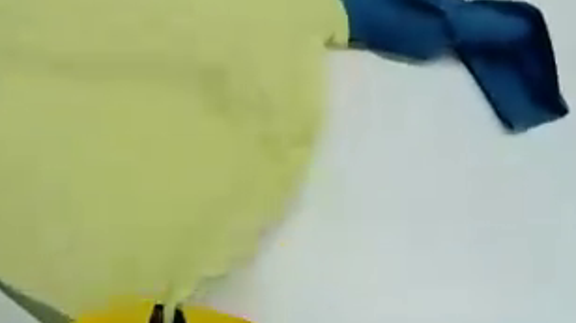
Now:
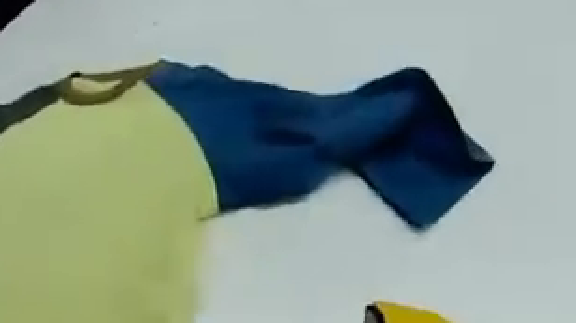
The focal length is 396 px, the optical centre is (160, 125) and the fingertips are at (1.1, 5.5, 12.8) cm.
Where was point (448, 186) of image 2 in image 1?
[534, 110]
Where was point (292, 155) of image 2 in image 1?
[418, 24]
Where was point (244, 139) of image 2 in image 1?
out of view
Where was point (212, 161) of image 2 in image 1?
[346, 2]
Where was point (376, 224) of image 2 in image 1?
[478, 112]
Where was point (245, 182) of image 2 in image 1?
[375, 30]
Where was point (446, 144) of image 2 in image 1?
[541, 75]
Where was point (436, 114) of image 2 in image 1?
[540, 48]
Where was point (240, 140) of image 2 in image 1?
out of view
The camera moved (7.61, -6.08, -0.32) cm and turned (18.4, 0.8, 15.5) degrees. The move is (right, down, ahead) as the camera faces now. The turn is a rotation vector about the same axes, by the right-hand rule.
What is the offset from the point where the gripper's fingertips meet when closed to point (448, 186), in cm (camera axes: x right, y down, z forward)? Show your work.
Same point in image 1: (534, 110)
Lens distortion: too large to triangulate
Estimated depth ≈ 19.4 cm
Right of the camera ≈ 17.7 cm
Down from the camera ≈ 3.8 cm
From the fingertips = (right, down, depth) − fingertips = (17.7, 3.8, 19.4) − (1.1, 5.5, 12.8) = (16.6, -1.7, 6.6) cm
Between the fingers? no
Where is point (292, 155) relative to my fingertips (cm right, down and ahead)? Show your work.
Same point in image 1: (418, 24)
Lens distortion: too large to triangulate
Estimated depth ≈ 24.6 cm
Right of the camera ≈ 8.6 cm
Down from the camera ≈ 2.0 cm
From the fingertips = (right, down, depth) − fingertips = (8.6, 2.0, 24.6) − (1.1, 5.5, 12.8) = (7.5, -3.5, 11.8) cm
Between the fingers? no
